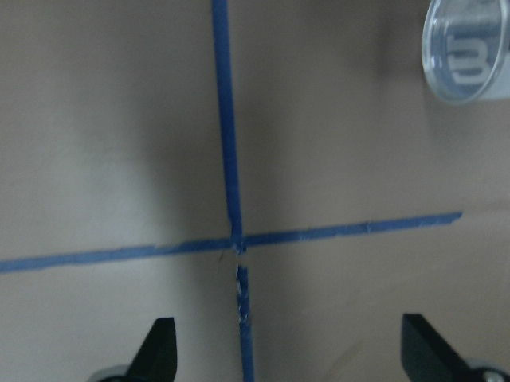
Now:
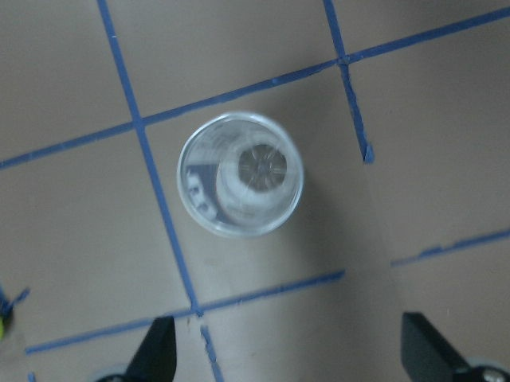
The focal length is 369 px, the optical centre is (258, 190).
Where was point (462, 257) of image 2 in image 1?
out of view
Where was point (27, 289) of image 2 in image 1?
out of view
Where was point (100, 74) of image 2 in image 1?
out of view
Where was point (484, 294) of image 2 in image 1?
out of view
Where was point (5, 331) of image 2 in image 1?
out of view
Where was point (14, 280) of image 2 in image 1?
out of view
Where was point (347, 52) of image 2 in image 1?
out of view
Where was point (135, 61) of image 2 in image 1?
out of view
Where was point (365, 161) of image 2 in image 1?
out of view
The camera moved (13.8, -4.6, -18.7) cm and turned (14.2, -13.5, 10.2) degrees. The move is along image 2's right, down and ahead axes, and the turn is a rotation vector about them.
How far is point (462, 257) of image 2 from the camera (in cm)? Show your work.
Same point in image 1: out of view, so can't triangulate
Depth by eye ≈ 42.5 cm
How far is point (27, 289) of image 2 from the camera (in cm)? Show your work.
Same point in image 1: out of view, so can't triangulate
Depth by eye ≈ 46.4 cm
